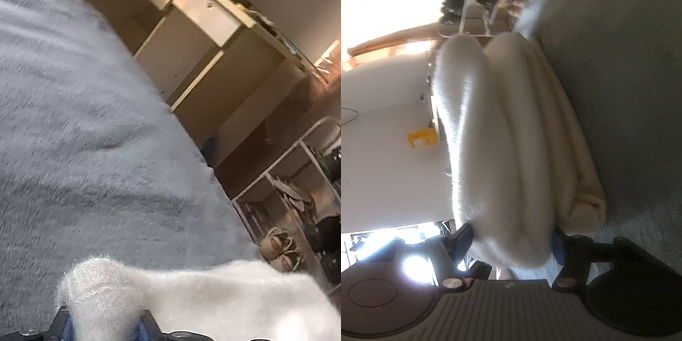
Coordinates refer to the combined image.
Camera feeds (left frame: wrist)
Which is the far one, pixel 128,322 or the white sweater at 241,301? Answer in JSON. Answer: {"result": "white sweater at 241,301"}
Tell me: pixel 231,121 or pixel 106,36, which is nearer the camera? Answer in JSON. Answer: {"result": "pixel 106,36"}
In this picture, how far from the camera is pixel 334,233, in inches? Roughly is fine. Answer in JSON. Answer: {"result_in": 43}
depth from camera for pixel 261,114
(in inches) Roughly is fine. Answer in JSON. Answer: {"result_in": 56}
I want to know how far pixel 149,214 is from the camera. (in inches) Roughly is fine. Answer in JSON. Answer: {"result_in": 12}
